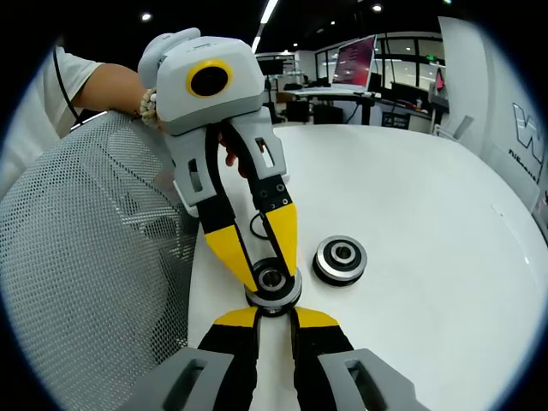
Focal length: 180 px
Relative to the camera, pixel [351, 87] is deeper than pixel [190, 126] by 37.3 centimeters.
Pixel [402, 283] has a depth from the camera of 12.4 centimeters.
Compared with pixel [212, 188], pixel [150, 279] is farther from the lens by 2.7 centimeters.
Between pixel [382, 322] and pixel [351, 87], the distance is 68.9 centimeters.
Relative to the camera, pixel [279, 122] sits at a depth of 288.3 centimeters.
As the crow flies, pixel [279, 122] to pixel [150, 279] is 325.4 centimeters.
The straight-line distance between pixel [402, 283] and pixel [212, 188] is 17.3 centimeters.
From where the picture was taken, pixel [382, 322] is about 10.5 centimeters away.
